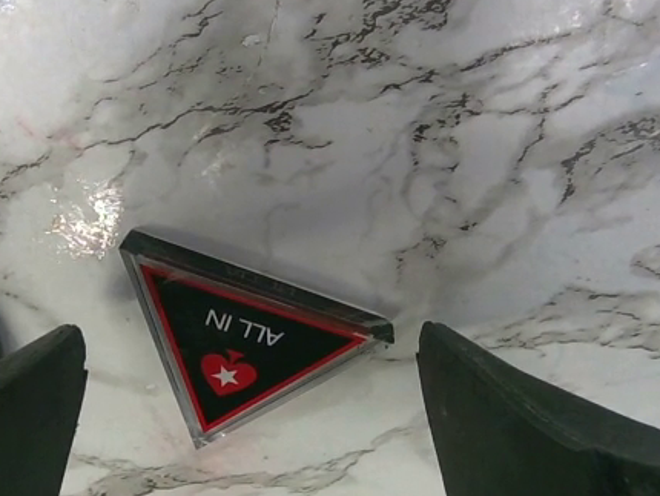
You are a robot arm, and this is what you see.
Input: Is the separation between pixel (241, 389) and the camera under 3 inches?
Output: nope
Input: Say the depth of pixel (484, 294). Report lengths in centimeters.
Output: 15.2 centimeters
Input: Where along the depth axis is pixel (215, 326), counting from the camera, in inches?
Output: 6.0 inches
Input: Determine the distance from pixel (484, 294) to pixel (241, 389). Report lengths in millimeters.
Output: 68 millimeters
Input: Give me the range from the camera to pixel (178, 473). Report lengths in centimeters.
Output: 19.4 centimeters
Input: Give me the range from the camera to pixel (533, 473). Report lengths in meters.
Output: 0.086 meters
